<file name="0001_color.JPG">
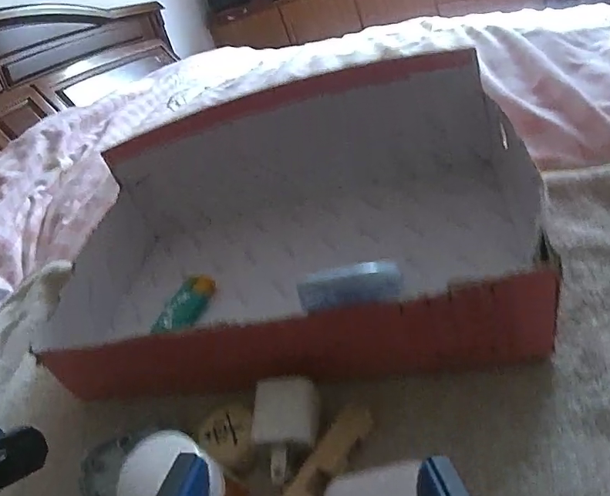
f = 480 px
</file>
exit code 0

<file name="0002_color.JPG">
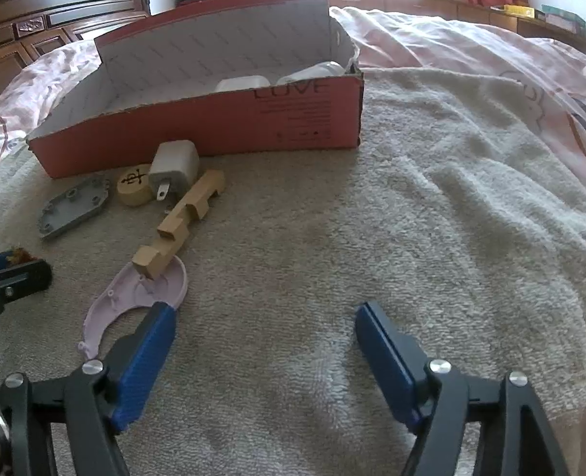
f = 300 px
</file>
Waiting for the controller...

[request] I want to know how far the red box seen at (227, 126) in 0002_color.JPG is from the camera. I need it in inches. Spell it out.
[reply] seven inches
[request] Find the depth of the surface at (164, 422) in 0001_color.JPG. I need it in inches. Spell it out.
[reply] nine inches
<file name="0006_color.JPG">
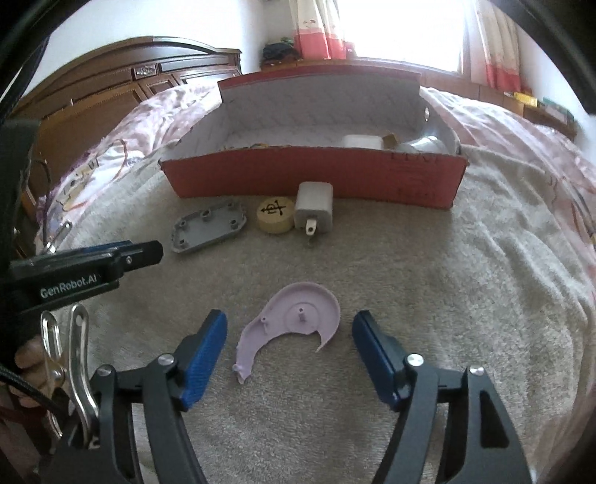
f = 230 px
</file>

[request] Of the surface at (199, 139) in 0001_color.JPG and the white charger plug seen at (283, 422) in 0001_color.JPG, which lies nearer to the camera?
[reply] the white charger plug seen at (283, 422) in 0001_color.JPG
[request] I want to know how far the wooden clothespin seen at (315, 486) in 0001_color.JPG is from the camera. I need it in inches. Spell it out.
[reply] six inches
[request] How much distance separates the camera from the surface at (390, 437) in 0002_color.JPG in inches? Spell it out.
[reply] three inches
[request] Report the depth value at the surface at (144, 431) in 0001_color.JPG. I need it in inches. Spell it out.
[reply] nine inches
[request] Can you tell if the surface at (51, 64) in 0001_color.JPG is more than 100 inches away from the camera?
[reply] no
